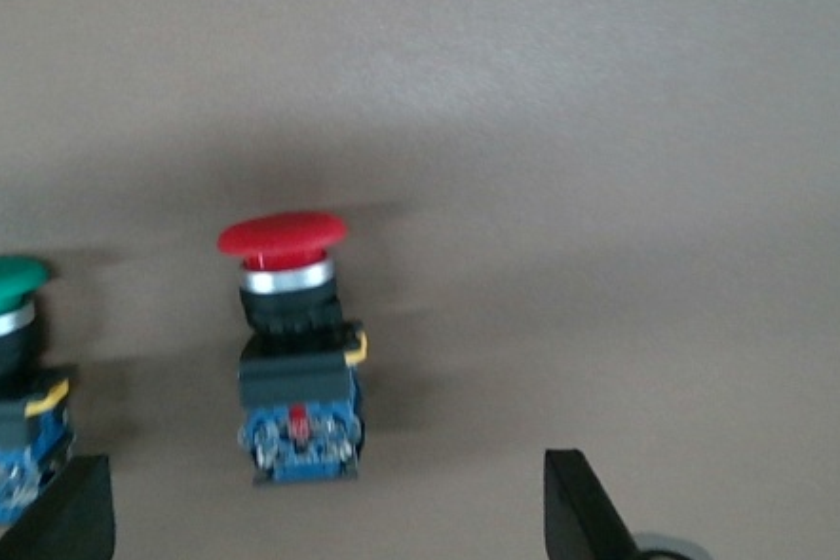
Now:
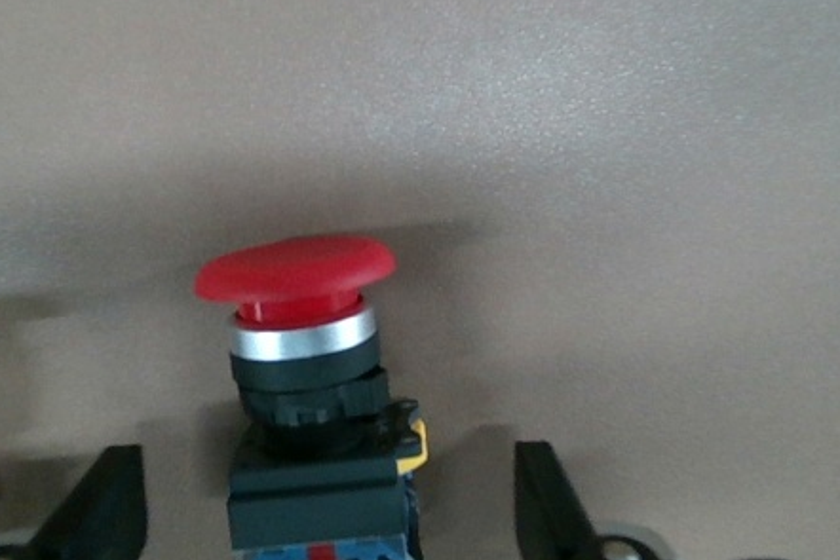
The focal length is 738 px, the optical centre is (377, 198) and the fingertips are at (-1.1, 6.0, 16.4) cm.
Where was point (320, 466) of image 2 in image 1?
[297, 357]
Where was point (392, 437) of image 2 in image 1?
[343, 342]
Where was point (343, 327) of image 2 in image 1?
[312, 272]
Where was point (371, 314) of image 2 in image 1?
[331, 264]
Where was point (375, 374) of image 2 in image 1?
[333, 302]
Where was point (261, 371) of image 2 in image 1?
[259, 299]
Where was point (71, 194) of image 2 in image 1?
[130, 173]
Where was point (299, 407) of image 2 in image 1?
[283, 322]
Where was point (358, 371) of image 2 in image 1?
[322, 300]
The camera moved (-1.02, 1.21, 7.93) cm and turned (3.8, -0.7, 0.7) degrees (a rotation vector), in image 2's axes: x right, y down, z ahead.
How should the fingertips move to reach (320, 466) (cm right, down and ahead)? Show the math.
Match in image 1: (297, 357)
Lens distortion: small
Without the rotation = (297, 357) rotated by (-3.8, 0.7, -0.7) degrees = (307, 410)
Shift in y = 410 - 466 = -56 px
Pixels from centre = 410 - 198 = 212 px
Depth = (focal length * move down - pixels from centre * move ahead) / shift = (738 * 1.21 - 212 * 7.93) / (-56) = (892.98 - 1681.16) / (-56) = -788.18 / (-56) = 14.1 cm
Right of the camera = (x - centre x) * depth / focal length = (320 - 377) * 14.1 / 738 = -1.1 cm
Down from the camera = (y - centre y) * depth / focal length = (466 - 198) * 14.1 / 738 = 5.1 cm
Offset = (right, down, depth) - fingertips = (-1.1, 5.1, 14.1) - (-1.1, 6.0, 16.4) = (0.0, -0.9, -2.3) cm
Is that point where the fingertips would close? maybe
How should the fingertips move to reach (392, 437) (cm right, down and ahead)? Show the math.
Match in image 1: (343, 342)
Lens distortion: small
Without the rotation = (343, 342) rotated by (-3.8, 0.7, -0.7) degrees = (354, 394)
Shift in y = 394 - 437 = -43 px
Pixels from centre = 394 - 198 = 196 px
Depth = (focal length * move down - pixels from centre * move ahead) / shift = (738 * 1.21 - 196 * 7.93) / (-43) = (892.98 - 1554.28) / (-43) = -661.3 / (-43) = 15.4 cm
Right of the camera = (x - centre x) * depth / focal length = (392 - 377) * 15.4 / 738 = 0.3 cm
Down from the camera = (y - centre y) * depth / focal length = (437 - 198) * 15.4 / 738 = 5.0 cm
Offset = (right, down, depth) - fingertips = (0.3, 5.0, 15.4) - (-1.1, 6.0, 16.4) = (1.4, -1.0, -1.0) cm
Is that point where the fingertips would close? maybe
